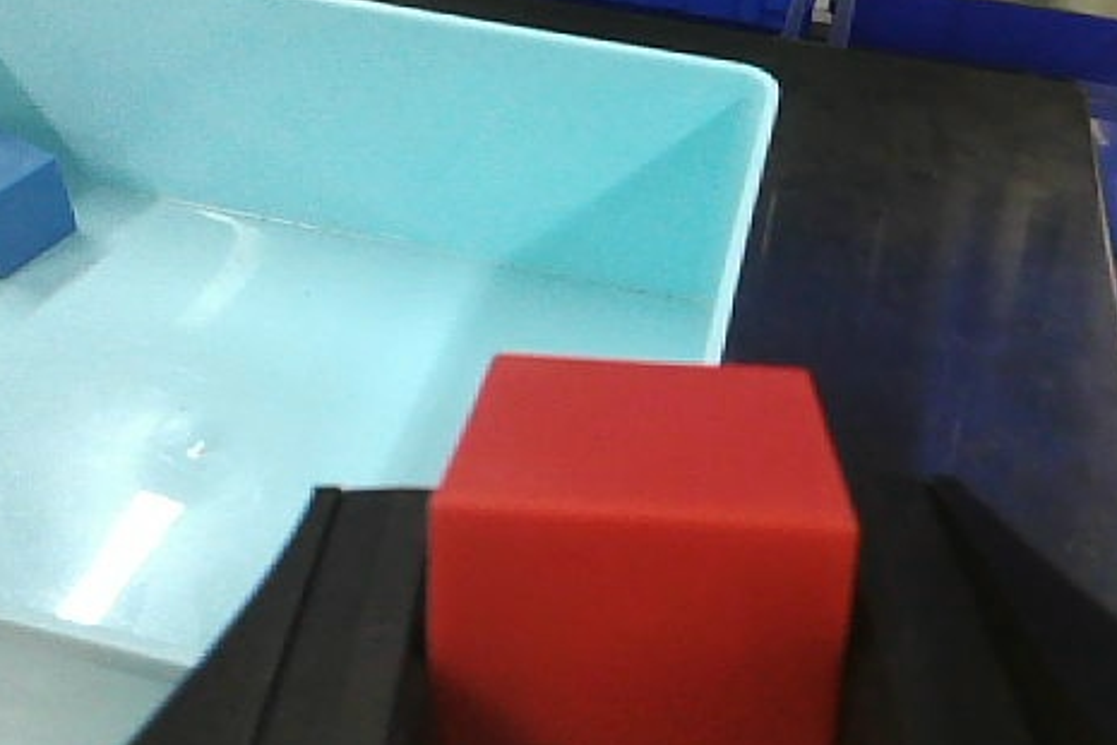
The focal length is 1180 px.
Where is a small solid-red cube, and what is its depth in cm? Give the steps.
Position in the image: (647, 532)
Opposite edges: (431, 601), (849, 619)
Size in the image = sqrt((849 - 431)^2 + (619 - 601)^2) = 418 px
Physical size: about 3.2 cm
Depth = focal length * physical size / size in the image = 1180 * 3.2 / 418 = 9.0 cm
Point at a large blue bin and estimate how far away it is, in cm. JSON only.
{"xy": [344, 200], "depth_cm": 45.0}
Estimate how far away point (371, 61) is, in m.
0.41
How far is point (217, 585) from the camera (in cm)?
34.1
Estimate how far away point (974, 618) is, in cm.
8.7
